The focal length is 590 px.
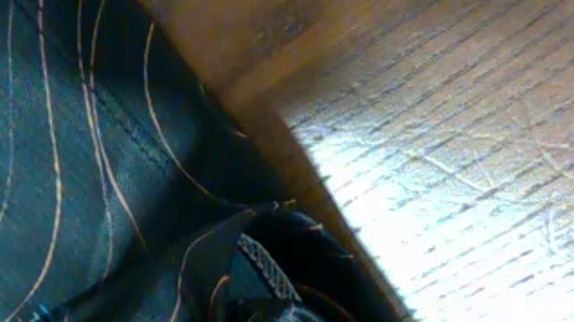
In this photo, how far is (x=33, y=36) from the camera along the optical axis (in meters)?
0.111

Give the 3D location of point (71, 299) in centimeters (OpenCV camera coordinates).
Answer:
(-5.1, 3.3, 13.3)

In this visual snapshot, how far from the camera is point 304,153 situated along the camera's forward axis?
0.121m

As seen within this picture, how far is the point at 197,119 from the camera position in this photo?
0.383 feet

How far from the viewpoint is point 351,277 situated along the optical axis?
0.130m

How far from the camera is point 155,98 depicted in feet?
0.377

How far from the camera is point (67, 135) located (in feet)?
0.388

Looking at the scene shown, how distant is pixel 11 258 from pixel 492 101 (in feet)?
0.357

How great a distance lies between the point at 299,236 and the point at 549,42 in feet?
0.199

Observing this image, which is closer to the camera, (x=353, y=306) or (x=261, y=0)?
(x=261, y=0)

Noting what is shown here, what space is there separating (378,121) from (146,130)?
47 millimetres

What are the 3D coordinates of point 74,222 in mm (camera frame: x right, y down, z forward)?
(-47, 14, 125)

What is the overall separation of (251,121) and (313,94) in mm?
14

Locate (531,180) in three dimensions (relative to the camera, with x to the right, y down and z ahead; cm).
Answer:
(4.8, 0.4, 12.3)

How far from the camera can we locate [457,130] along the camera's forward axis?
119 mm

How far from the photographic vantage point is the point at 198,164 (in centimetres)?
12.0

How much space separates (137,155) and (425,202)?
0.060m

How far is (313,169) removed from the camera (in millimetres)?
123

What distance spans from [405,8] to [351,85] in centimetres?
1.7
